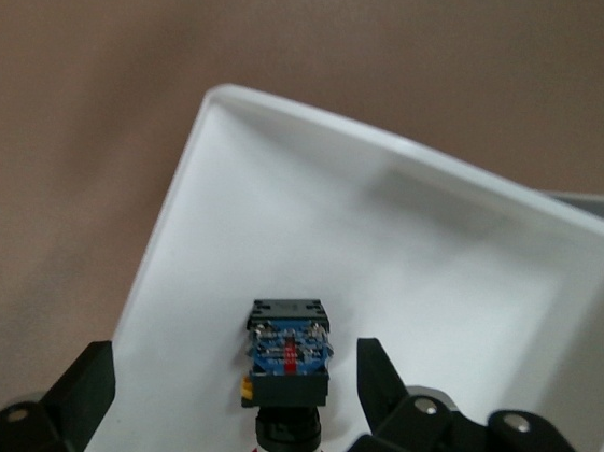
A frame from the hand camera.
Using the camera on my hand, how far up or down is the red button at pixel (288, 359) from where I point, in cm? Answer in JSON. Count down as positive.
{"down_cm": 1.4}

How far is the red button at pixel (288, 359) laterally from where the fingertips are, in cm? Answer in JSON. Use signs: + is right.
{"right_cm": 2.2}

How far ahead along the tool axis is the red button at pixel (288, 359) from the TCP, in cm? Answer in JSON.
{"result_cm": 1.6}

